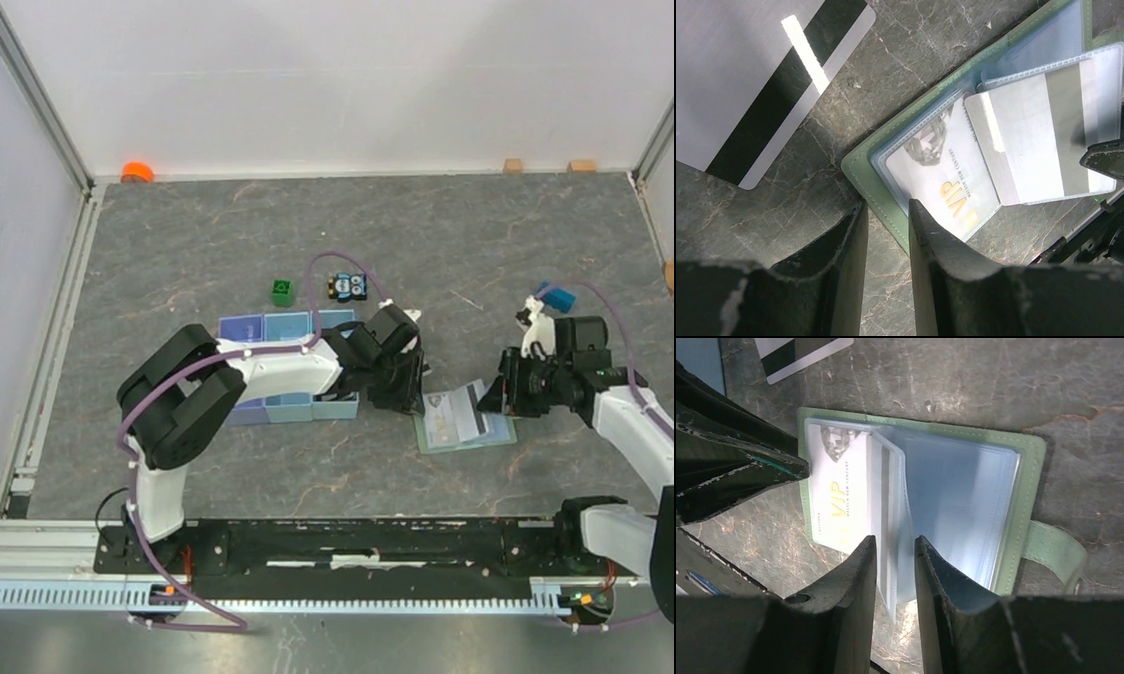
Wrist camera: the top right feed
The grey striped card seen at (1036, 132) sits 3.2 inches from the gripper's fingertips.
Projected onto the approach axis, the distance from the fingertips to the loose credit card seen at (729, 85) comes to 0.3 inches.
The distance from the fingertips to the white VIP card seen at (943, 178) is 1.3 inches.
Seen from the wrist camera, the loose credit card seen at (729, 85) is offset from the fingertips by 2.1 inches left.
